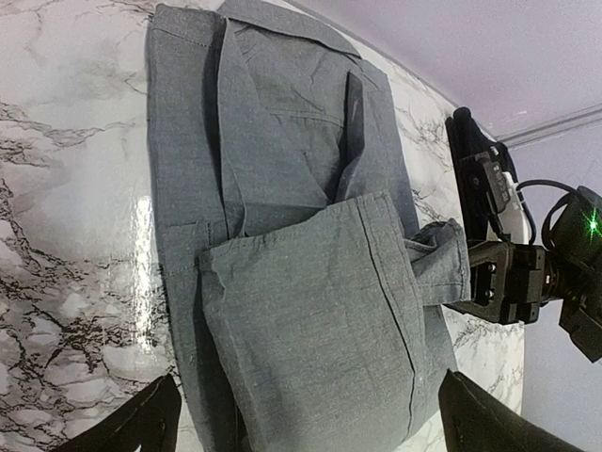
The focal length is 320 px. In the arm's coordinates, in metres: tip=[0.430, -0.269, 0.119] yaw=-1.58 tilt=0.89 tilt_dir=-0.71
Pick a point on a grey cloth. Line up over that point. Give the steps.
Grey cloth: at (273, 127)
Spot straight below the gripper: (228, 363)
Gap right in the image ≈ 0.040 m
Gap up in the image ≈ 0.151 m
Image right, in the arm's axes = (cos(yaw), sin(yaw)) = (cos(-1.58), sin(-1.58)) = (-0.009, -1.000)
Image up, in the arm's axes = (-sin(yaw), cos(yaw)) = (1.000, -0.009)
Move = gap right × image right + gap up × image up = 0.040 × (-0.009, -1.000) + 0.151 × (1.000, -0.009) = (0.151, -0.041) m
New position = tip + move = (0.430, -0.269) + (0.151, -0.041) = (0.581, -0.310) m
Length of the move = √(0.151² + (-0.041)²) = 0.156 m
Lined up already (within 0.02 m)? 0.156 ≥ 0.02, so no
